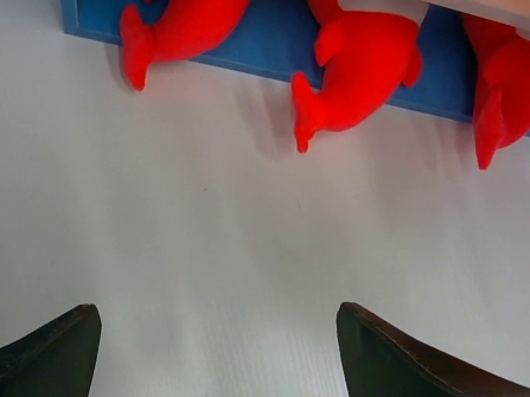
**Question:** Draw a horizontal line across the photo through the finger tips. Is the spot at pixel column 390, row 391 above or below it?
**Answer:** below

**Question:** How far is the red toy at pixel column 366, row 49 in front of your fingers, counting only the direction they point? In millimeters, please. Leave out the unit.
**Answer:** 285

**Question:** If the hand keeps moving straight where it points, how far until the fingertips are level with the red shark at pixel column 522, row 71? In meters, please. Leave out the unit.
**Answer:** 0.311

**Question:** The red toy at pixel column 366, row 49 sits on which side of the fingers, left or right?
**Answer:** right

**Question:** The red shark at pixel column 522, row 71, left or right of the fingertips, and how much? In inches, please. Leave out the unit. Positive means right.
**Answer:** 10.7

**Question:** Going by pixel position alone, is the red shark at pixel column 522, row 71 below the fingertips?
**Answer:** no

